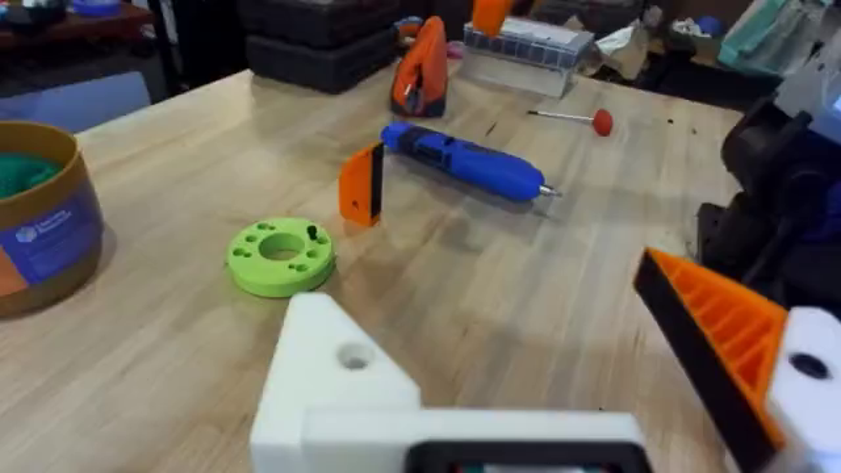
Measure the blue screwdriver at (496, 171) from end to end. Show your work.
Physical span ≈ 22.2 cm
Edge pixels: (384, 129), (559, 195)
Span in pixels = √((559 - 384)² + (195 - 129)²) = 187 px
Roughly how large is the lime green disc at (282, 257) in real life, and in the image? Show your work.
Physical span ≈ 8.7 cm
Edge pixels: (226, 257), (334, 257)
Span in pixels = 334 - 226 = 108 px
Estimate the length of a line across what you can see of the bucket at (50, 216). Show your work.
Physical span ≈ 14.1 cm
Edge pixels: (51, 126), (51, 302)
Span in pixels = 302 - 126 = 176 px
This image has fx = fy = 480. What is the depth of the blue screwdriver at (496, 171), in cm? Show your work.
Depth = focal length × physical span / span in pixels = 480 × 22.2 / 187 = 57.0 cm
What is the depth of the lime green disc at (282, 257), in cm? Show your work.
Depth = focal length × physical span / span in pixels = 480 × 8.7 / 108 = 38.7 cm
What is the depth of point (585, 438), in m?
0.100
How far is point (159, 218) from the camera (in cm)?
45.8
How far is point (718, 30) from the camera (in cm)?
151.0
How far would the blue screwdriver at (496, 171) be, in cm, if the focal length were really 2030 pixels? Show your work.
Depth = focal length × physical span / span in pixels = 2030 × 22.2 / 187 = 241.0 cm
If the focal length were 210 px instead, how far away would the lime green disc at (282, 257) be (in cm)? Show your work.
Depth = focal length × physical span / span in pixels = 210 × 8.7 / 108 = 16.9 cm
